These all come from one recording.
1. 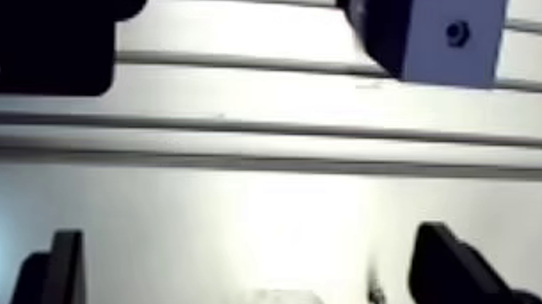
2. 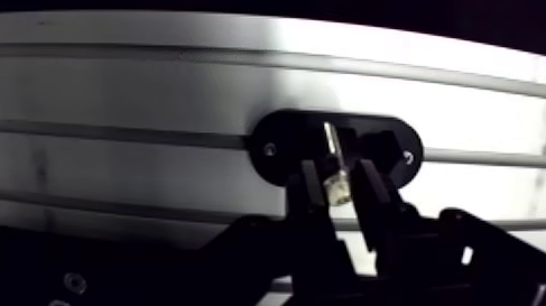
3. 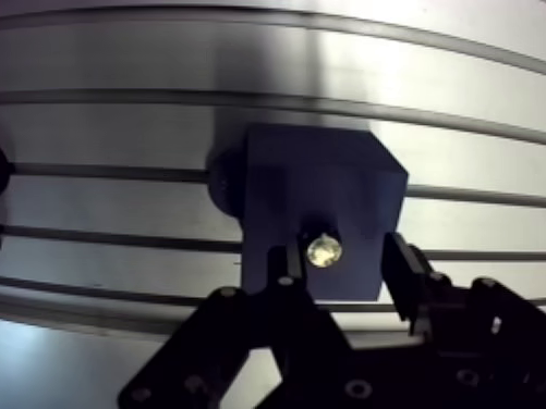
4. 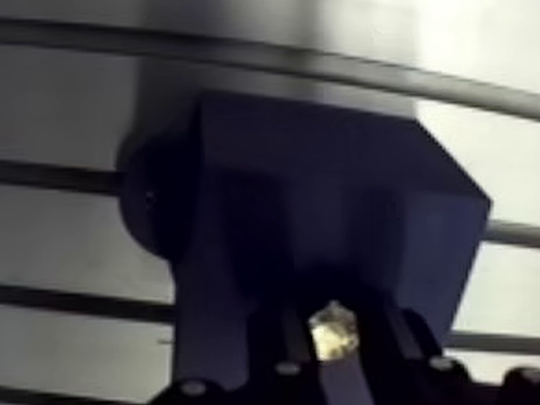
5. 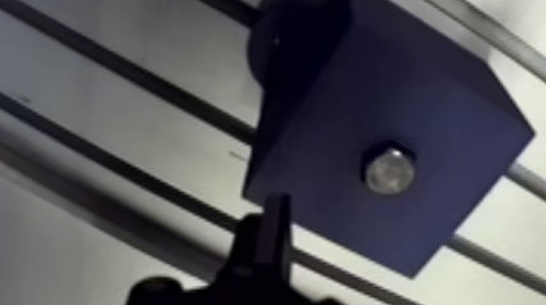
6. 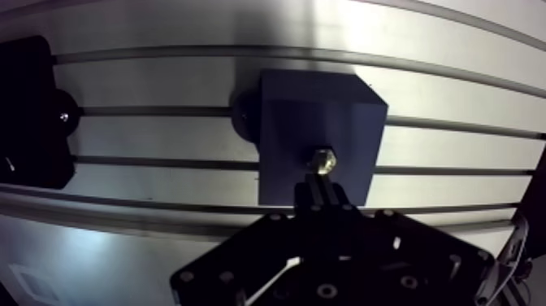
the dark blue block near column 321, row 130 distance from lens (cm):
17.7
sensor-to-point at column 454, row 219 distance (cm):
31.0
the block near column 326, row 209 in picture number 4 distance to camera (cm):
17.0
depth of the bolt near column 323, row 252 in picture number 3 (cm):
18.8
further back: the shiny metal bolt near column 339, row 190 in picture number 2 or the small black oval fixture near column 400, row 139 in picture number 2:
small black oval fixture
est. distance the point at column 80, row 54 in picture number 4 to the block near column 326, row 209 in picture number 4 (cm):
10.1
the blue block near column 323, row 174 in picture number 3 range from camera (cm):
18.4
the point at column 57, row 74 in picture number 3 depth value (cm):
22.1
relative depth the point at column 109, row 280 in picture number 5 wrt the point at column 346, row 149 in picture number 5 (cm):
11.7
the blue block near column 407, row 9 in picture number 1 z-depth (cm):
43.5
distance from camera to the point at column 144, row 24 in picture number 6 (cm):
21.0
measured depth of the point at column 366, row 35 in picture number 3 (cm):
22.2
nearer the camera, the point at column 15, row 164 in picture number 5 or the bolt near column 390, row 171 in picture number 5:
bolt near column 390, row 171 in picture number 5
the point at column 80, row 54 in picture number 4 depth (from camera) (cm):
21.9
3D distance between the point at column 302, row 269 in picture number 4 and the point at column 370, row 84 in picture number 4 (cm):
8.8
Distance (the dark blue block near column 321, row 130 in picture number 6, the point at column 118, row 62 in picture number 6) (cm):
16.8
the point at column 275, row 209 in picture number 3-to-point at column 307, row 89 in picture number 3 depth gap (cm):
4.6
